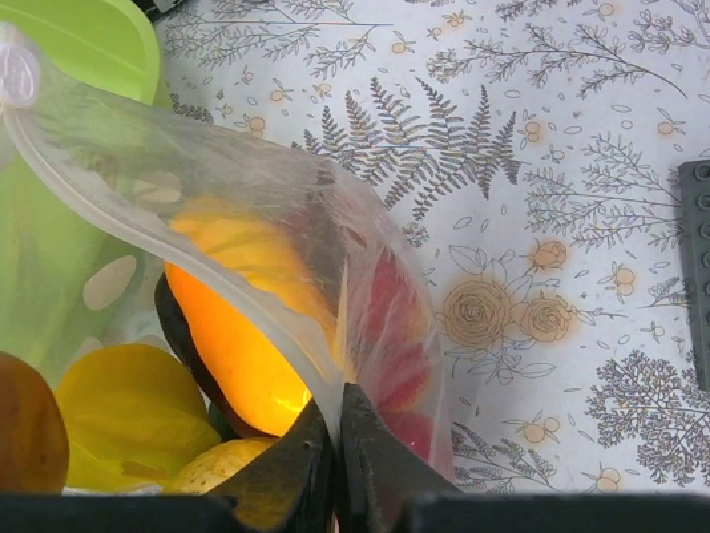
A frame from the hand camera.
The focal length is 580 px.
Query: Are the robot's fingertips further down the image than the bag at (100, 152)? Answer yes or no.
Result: Yes.
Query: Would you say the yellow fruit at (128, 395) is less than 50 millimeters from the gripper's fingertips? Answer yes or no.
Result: No.
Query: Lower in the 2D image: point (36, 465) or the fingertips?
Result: Point (36, 465).
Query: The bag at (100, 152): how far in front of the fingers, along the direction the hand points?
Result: About 63 millimeters.
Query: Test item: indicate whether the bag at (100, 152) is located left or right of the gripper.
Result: Left.
